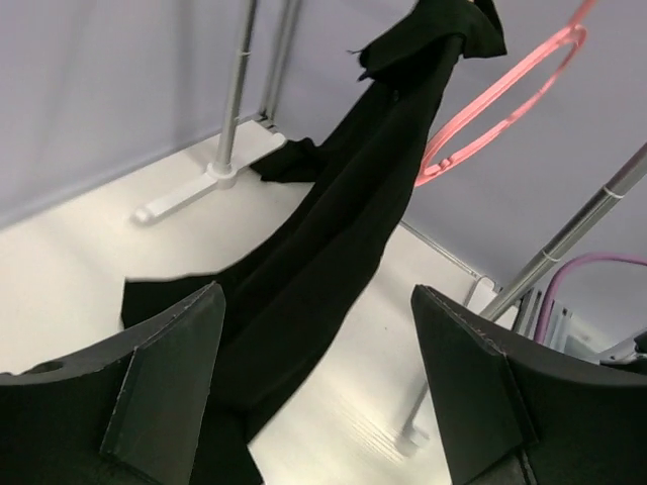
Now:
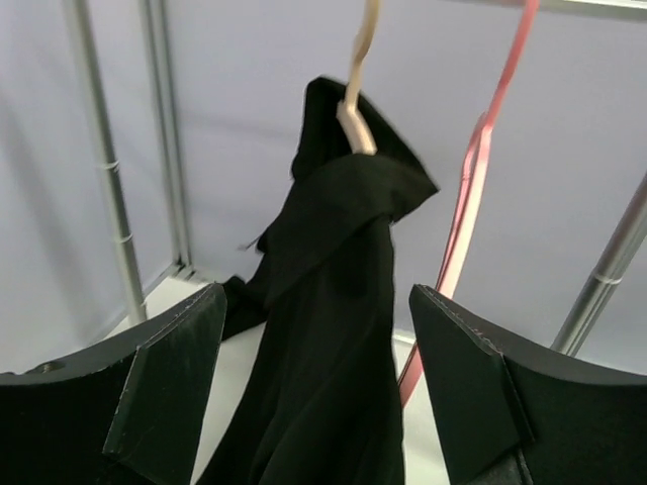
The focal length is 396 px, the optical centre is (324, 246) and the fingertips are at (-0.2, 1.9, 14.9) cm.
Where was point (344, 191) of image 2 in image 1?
[438, 17]
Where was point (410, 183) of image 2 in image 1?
[487, 31]
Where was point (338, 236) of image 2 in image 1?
[422, 45]
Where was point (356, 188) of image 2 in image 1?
[447, 16]
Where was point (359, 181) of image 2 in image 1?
[453, 12]
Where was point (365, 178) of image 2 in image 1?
[457, 10]
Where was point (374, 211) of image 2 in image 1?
[455, 29]
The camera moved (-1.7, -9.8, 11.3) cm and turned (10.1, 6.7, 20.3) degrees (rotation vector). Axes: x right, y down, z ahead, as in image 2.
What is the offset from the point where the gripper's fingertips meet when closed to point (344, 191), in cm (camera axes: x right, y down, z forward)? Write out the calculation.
Same point in image 1: (438, 17)
Lens distortion: small
Without the rotation = (438, 17) rotated by (-10.1, -6.7, -20.3) degrees = (317, 89)
Shift in y = 89 - 191 = -102 px
Pixels from centre = 89 - 246 = -157 px
Depth = (focal length · move down - pixels from centre · move ahead) / shift = (396 · (-9.8) - (-157) · 11.3) / (-102) = (-3880.8 - (-1774.1)) / (-102) = -2106.7 / (-102) = 20.7 cm
Right of the camera = (x - centre x) · depth / focal length = (344 - 324) · 20.7 / 396 = 1.0 cm
Down from the camera = (y - centre y) · depth / focal length = (191 - 246) · 20.7 / 396 = -2.9 cm
From the fingertips = (right, down, depth) - fingertips = (1.0, -2.9, 20.7) - (-0.2, 1.9, 14.9) = (1.2, -4.8, 5.8) cm
If I closed now, would that point be between the fingertips? no
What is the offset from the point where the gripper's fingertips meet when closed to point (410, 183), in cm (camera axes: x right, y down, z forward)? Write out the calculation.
Same point in image 1: (487, 31)
Lens distortion: small
Without the rotation = (487, 31) rotated by (-10.1, -6.7, -20.3) degrees = (362, 88)
Shift in y = 88 - 183 = -95 px
Pixels from centre = 88 - 246 = -158 px
Depth = (focal length · move down - pixels from centre · move ahead) / shift = (396 · (-9.8) - (-158) · 11.3) / (-95) = (-3880.8 - (-1785.4)) / (-95) = -2095.4 / (-95) = 22.1 cm
Right of the camera = (x - centre x) · depth / focal length = (410 - 324) · 22.1 / 396 = 4.8 cm
Down from the camera = (y - centre y) · depth / focal length = (183 - 246) · 22.1 / 396 = -3.5 cm
From the fingertips = (right, down, depth) - fingertips = (4.8, -3.5, 22.1) - (-0.2, 1.9, 14.9) = (5.0, -5.4, 7.2) cm
If I closed now, would that point be between the fingertips? no
